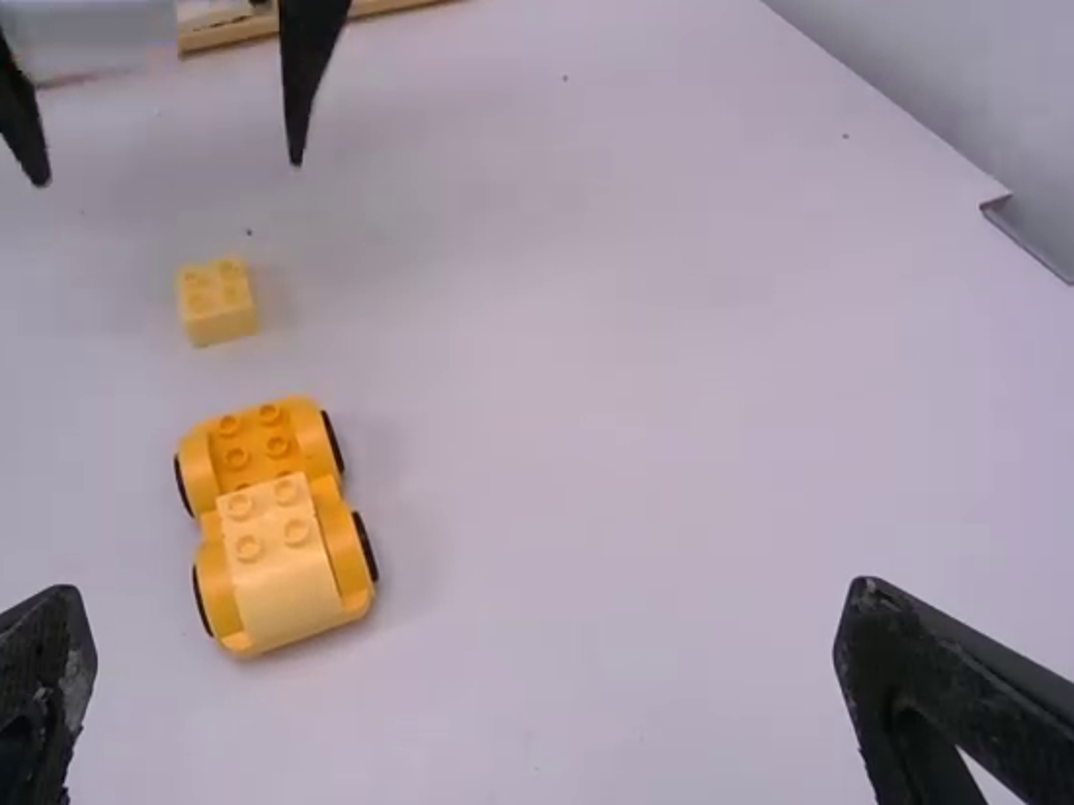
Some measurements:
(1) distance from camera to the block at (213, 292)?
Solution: 35.1 cm.
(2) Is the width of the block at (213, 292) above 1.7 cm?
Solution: Yep.
